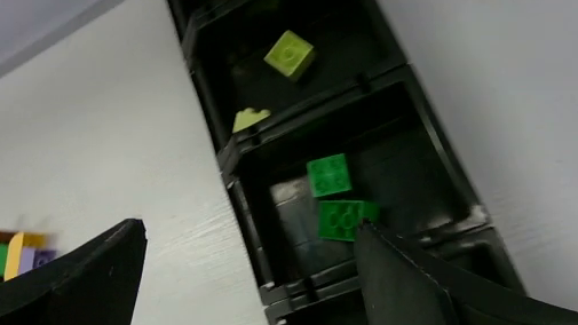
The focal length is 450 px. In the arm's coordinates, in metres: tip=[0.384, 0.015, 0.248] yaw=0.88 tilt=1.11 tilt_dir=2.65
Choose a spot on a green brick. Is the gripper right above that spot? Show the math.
Green brick: pixel (329, 179)
Going straight down, the gripper lands at: (362, 250)
Error right in the image ≈ -0.022 m
Error up in the image ≈ 0.057 m
Image right, in the arm's axes = (cos(yaw), sin(yaw)) = (cos(0.88), sin(0.88)) = (0.637, 0.771)
Image up, in the arm's axes = (-sin(yaw), cos(yaw)) = (-0.771, 0.637)
Move = error right × image right + error up × image up = -0.022 × (0.637, 0.771) + 0.057 × (-0.771, 0.637) = (-0.058, 0.019) m
New position = tip + move = (0.384, 0.015) + (-0.058, 0.019) = (0.326, 0.034) m
Length of the move = √((-0.058)² + 0.019²) = 0.061 m
Lined up (within 0.02 m)? 0.061 ≥ 0.02, so no
